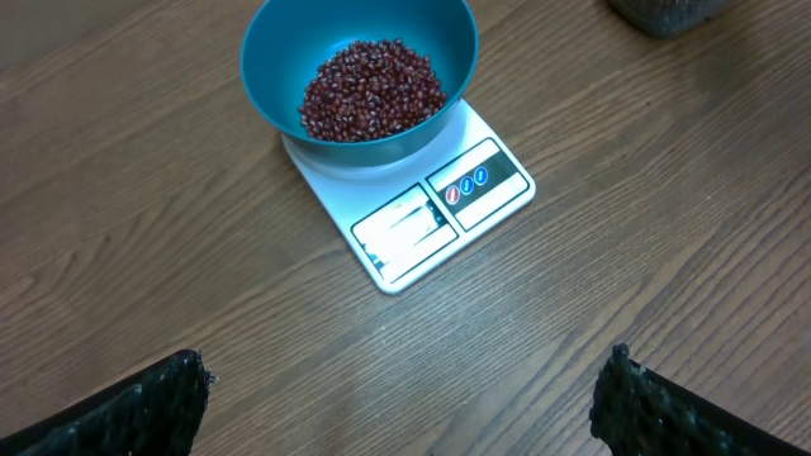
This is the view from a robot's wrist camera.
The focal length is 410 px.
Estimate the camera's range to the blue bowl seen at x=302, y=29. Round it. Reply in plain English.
Estimated at 33 cm.
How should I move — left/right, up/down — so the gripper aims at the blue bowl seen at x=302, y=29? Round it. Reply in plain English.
Move 9 cm to the left and 7 cm up.
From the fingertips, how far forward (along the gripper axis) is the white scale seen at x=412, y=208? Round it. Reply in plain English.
23 cm or so.
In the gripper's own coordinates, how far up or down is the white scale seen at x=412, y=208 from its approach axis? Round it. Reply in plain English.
The gripper's vertical error to the white scale seen at x=412, y=208, expressed in its own frame, is 6 cm down.
